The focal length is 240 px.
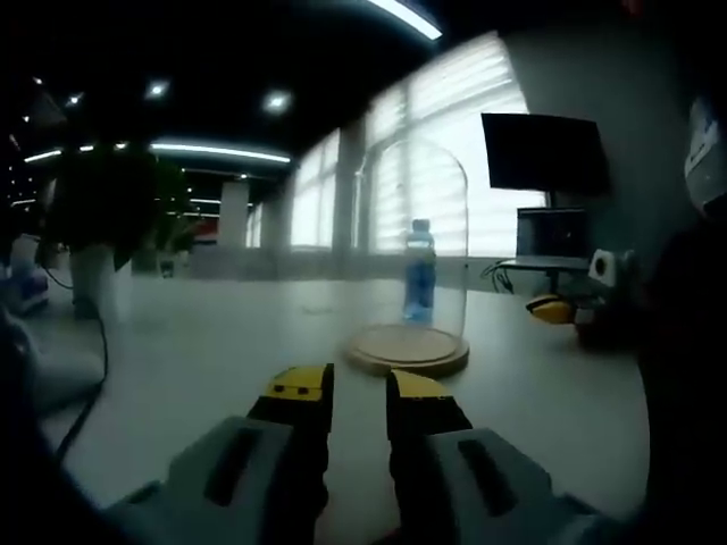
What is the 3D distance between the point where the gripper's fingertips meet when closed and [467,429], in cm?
7.4

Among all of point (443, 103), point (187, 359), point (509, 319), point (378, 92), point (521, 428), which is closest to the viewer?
point (521, 428)

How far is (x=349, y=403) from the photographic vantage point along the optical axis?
0.193 metres

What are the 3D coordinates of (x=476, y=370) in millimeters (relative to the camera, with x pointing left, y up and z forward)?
(-130, -129, 255)

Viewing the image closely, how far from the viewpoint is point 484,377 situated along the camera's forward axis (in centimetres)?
23.4

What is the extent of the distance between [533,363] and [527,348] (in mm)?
68

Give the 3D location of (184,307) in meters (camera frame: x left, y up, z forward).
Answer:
(0.491, -0.110, 0.490)

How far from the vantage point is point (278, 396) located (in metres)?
0.085

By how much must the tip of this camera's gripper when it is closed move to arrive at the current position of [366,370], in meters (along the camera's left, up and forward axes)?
(0.002, -0.074, 0.143)

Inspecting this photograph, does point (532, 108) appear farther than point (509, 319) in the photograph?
Yes

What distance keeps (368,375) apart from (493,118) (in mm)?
1149

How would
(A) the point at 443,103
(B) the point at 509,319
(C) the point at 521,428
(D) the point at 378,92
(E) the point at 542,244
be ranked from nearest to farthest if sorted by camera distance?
(C) the point at 521,428 < (B) the point at 509,319 < (E) the point at 542,244 < (A) the point at 443,103 < (D) the point at 378,92

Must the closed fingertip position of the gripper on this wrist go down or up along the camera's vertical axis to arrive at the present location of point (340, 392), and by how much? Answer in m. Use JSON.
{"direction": "down", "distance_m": 0.075}

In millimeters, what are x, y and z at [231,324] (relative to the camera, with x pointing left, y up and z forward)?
(276, -116, 411)

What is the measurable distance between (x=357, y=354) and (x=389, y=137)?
2.382 metres

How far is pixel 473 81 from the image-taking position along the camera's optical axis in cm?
132.0

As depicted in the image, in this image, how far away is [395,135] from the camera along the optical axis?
6.938 feet

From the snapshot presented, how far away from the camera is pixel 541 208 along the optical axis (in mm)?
897

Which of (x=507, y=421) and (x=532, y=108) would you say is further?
(x=532, y=108)

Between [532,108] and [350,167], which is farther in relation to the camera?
[350,167]

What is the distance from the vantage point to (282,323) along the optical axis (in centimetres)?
46.5

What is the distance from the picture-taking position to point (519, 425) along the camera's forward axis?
13.5cm

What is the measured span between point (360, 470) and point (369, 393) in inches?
4.13

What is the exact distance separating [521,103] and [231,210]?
5.114m

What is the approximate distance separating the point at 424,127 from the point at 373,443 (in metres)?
2.179

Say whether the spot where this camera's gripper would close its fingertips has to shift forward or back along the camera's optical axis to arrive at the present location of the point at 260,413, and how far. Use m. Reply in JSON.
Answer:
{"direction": "back", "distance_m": 0.055}

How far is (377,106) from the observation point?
2.330 metres
